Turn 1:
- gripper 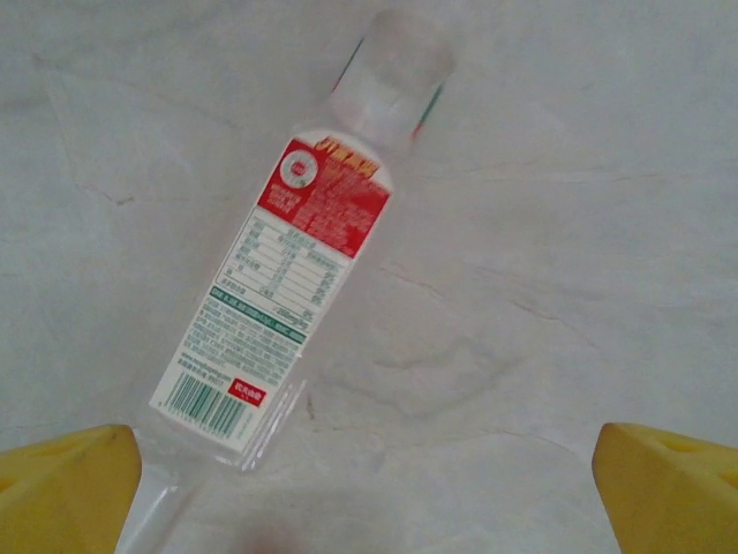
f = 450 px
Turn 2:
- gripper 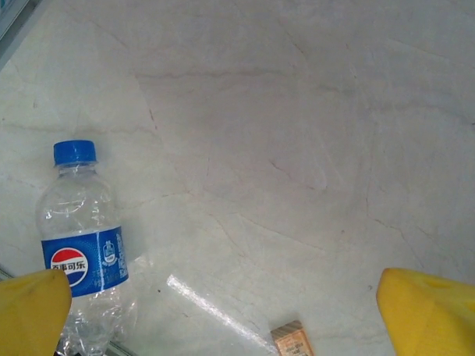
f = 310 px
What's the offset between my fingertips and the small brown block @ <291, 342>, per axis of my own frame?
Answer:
right by 0.061 meters, then down by 0.179 meters, then forward by 0.104 meters
